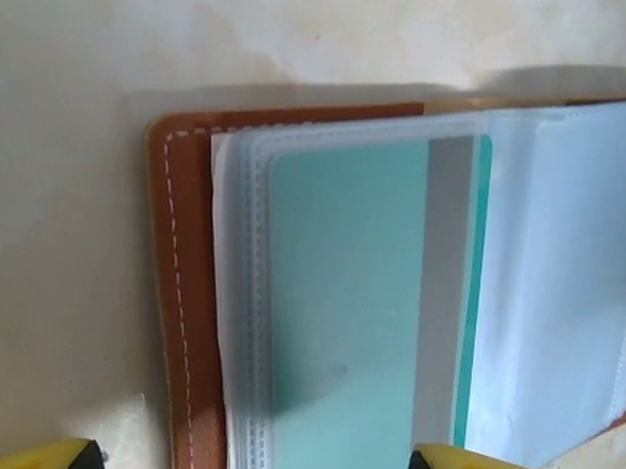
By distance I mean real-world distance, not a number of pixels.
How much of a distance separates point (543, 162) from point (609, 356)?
0.07 meters

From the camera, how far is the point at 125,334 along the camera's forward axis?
0.310ft

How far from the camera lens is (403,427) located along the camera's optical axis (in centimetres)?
12.5

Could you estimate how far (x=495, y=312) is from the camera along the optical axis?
0.445 feet

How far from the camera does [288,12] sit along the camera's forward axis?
3.97 inches

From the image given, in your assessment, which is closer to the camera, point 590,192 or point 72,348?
point 72,348

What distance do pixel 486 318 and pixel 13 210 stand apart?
0.334ft

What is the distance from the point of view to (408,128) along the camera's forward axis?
107 millimetres

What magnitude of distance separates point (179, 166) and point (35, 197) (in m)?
0.02

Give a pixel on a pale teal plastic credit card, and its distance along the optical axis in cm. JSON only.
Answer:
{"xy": [345, 343], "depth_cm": 10.9}

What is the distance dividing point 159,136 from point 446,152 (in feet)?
0.18

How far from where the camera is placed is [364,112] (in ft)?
0.37

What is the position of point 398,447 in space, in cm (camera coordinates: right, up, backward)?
(1.8, -4.7, -12.5)

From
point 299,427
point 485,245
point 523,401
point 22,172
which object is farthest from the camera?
point 523,401

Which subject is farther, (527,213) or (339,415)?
(527,213)

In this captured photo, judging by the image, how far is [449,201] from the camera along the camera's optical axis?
0.385 ft

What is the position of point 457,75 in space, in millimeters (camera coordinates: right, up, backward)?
(31, 34, -128)

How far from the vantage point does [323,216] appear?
10.0 centimetres
